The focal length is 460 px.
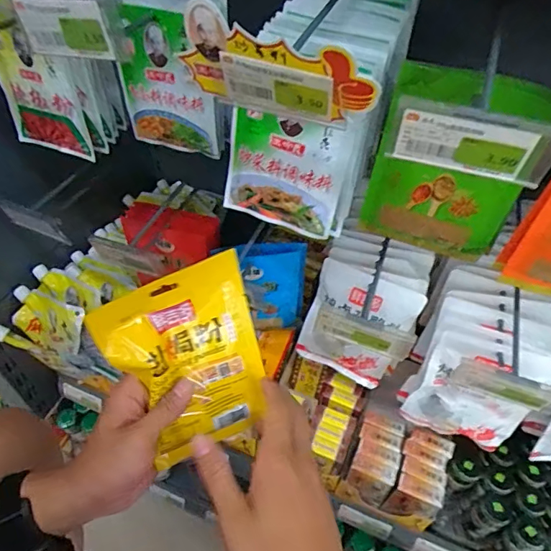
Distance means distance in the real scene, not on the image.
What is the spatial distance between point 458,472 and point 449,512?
9.9 cm

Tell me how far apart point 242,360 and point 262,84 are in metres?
0.23

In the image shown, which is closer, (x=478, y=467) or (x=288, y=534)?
(x=288, y=534)

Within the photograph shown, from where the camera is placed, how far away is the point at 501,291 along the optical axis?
0.56m

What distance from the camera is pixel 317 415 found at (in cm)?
69.4

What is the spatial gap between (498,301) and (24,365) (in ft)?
2.40

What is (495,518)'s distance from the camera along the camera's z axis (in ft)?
2.06

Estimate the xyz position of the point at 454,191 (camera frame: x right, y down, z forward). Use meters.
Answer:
(0.157, -0.074, 0.414)

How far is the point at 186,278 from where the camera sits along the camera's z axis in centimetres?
37.8

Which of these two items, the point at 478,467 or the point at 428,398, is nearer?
the point at 428,398

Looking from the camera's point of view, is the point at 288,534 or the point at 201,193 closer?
the point at 288,534

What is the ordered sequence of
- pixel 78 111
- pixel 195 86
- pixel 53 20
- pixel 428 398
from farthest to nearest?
pixel 428 398, pixel 78 111, pixel 195 86, pixel 53 20

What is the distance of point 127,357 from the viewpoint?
1.228ft

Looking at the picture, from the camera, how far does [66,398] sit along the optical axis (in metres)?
0.88

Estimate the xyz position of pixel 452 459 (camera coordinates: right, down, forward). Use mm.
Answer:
(257, 266, 677)

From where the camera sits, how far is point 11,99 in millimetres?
537

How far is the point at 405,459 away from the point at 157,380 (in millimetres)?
417

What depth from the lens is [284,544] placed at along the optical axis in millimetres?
301

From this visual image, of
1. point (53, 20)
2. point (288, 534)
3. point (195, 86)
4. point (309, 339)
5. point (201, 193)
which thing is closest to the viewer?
point (288, 534)

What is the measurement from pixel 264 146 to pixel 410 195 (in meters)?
0.14

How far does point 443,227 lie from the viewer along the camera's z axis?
44.4 centimetres

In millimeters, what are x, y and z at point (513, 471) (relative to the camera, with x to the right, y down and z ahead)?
(339, 279, 666)

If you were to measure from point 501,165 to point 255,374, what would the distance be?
26.0cm
